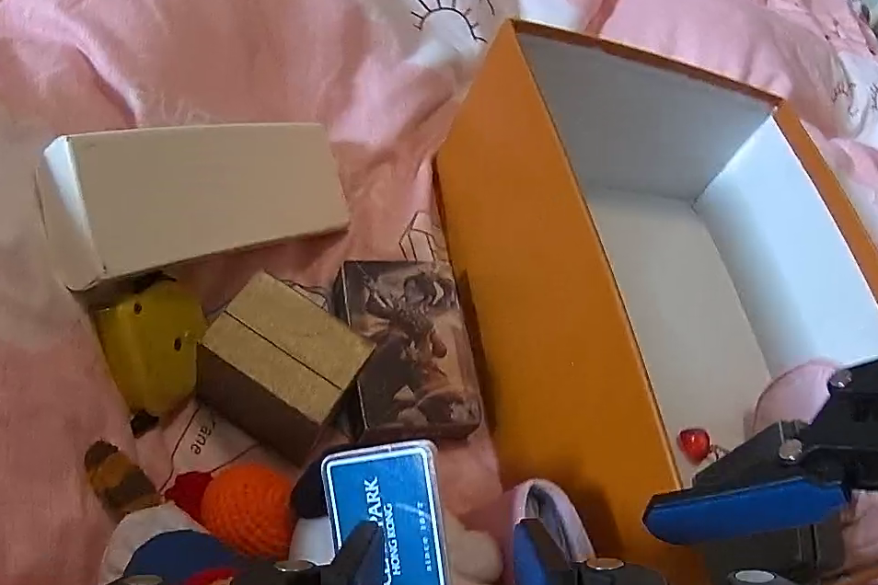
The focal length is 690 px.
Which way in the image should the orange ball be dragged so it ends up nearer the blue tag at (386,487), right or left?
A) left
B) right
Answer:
B
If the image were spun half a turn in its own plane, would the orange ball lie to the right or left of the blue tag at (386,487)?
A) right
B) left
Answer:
A
